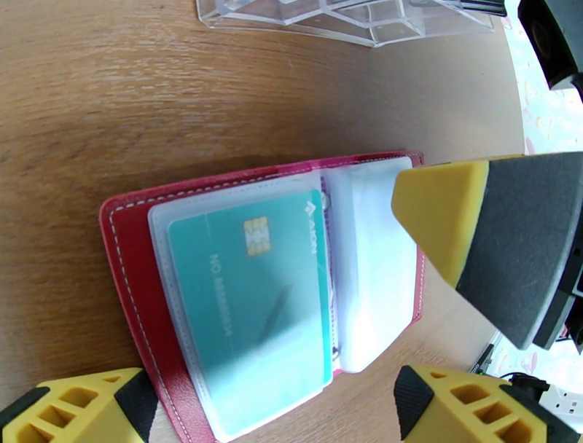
The estimated depth of the teal card at column 248, row 291 from the camera is 87 mm.
Relative to the camera, the surface at column 408, row 279 sits at a depth of 138 mm.
The camera's distance to the surface at column 321, row 38 comes out to 105 mm.
